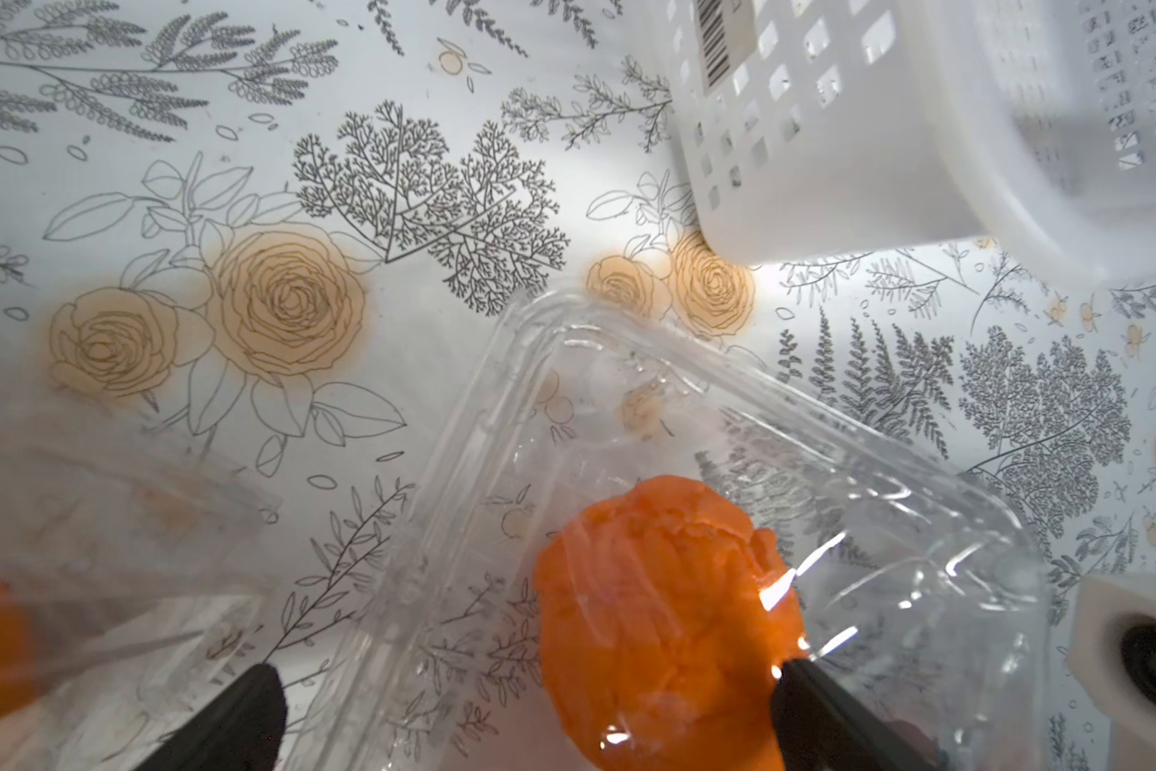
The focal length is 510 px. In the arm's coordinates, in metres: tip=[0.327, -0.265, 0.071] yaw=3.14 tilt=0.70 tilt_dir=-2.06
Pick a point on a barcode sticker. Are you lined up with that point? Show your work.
Barcode sticker: pixel (711, 21)
Spot straight below the gripper: (454, 611)
Gap right in the image ~ 0.064 m
Gap up in the image ~ 0.158 m
Image right, in the arm's axes = (cos(yaw), sin(yaw)) = (cos(3.14), sin(3.14)) = (-1.000, 0.002)
Image up, in the arm's axes = (-sin(yaw), cos(yaw)) = (-0.002, -1.000)
Move = gap right * image right + gap up * image up = 0.064 * (-1.000, 0.002) + 0.158 * (-0.002, -1.000) = (-0.064, -0.158) m
Target = tip + move = (0.327, -0.265) + (-0.064, -0.158) = (0.263, -0.423) m
Distance to move = sqrt((-0.064)**2 + (-0.158)**2) = 0.170 m
Lined up (within 0.02 m)? 0.170 >= 0.02, so no
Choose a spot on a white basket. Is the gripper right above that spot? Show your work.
White basket: pixel (846, 192)
Spot straight below the gripper: (454, 611)
Gap right in the image ~ 0.076 m
Gap up in the image ~ 0.097 m
Image right, in the arm's axes = (cos(yaw), sin(yaw)) = (cos(3.14), sin(3.14)) = (-1.000, 0.002)
Image up, in the arm's axes = (-sin(yaw), cos(yaw)) = (-0.002, -1.000)
Move = gap right * image right + gap up * image up = 0.076 * (-1.000, 0.002) + 0.097 * (-0.002, -1.000) = (-0.076, -0.097) m
Target = tip + move = (0.327, -0.265) + (-0.076, -0.097) = (0.251, -0.362) m
Distance to move = sqrt((-0.076)**2 + (-0.097)**2) = 0.123 m
Lined up (within 0.02 m)? 0.123 >= 0.02, so no
